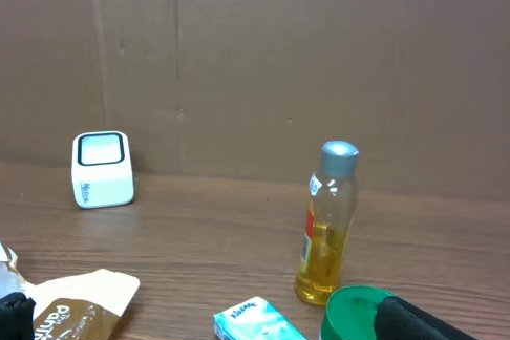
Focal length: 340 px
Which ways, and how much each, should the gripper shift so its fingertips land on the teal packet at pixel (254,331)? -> 33 mm to the right, 155 mm down and 136 mm forward to get there.
